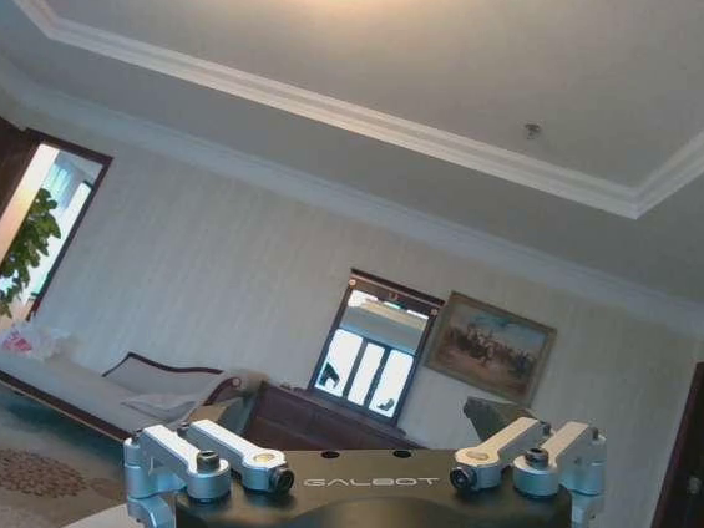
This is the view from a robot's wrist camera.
Question: Determine the physical width of the painting. A rough figure will do. Say it as you would aloud.
Answer: Eighty-three centimetres

Question: Need depth of the painting from the camera. A rough figure will do. Say it as you would aloud.
Answer: Three hundred fifty-seven centimetres

Question: how far apart the chaise and the painting
A rough figure will do. Say it as you would aloud.
Answer: Two hundred seventy-four centimetres

